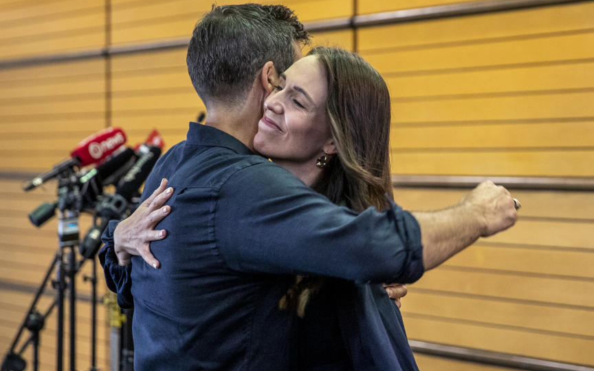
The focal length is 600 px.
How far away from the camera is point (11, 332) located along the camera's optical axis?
544 centimetres

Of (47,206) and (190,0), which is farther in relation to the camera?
(190,0)

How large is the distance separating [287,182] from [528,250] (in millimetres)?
2390

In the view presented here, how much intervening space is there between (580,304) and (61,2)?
14.9 ft

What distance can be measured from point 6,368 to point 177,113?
2043mm

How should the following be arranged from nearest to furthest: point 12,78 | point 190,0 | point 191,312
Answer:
point 191,312 → point 190,0 → point 12,78

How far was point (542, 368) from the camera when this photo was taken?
126 inches

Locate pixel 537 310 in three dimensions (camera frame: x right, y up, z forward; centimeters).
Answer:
(129, -67, 322)

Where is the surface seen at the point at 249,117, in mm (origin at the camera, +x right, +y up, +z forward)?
(-130, 186, 1620)

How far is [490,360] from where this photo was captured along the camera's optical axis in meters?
3.33

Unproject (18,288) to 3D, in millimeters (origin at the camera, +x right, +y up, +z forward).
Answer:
(-2497, -926, 5310)

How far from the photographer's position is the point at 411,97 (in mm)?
3515

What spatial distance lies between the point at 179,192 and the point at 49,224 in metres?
4.11

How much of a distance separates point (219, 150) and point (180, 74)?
10.2 ft

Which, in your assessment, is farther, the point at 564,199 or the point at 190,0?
the point at 190,0

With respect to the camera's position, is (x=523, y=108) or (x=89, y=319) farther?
(x=89, y=319)

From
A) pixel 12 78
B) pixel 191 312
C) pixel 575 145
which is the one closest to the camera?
pixel 191 312

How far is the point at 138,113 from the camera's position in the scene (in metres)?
4.62

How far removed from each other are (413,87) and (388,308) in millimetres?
2206

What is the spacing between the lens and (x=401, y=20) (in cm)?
351

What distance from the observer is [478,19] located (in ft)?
10.8

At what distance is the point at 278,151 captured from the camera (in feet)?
5.16

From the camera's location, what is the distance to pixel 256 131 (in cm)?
163
